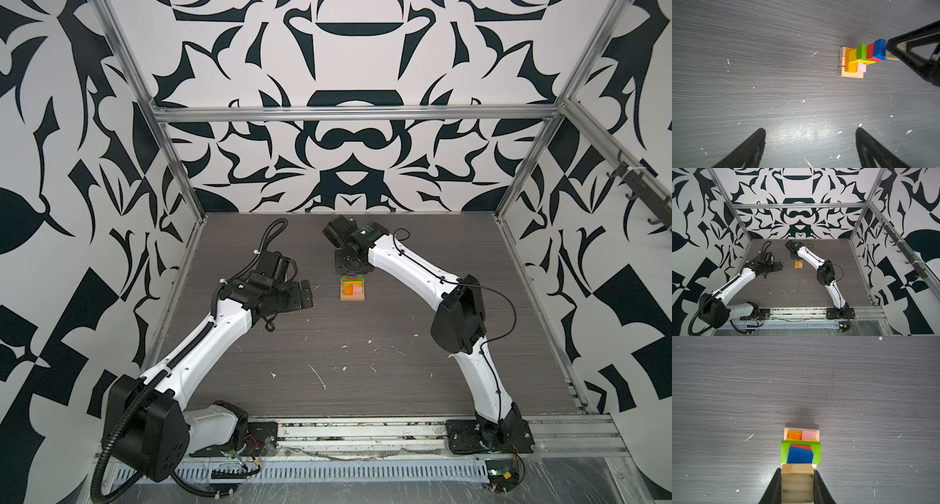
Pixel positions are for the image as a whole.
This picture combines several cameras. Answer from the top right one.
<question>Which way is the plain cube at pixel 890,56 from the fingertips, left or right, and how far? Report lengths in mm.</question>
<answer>148 mm right.</answer>
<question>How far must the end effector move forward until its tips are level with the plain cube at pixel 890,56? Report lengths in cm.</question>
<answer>10.4 cm.</answer>
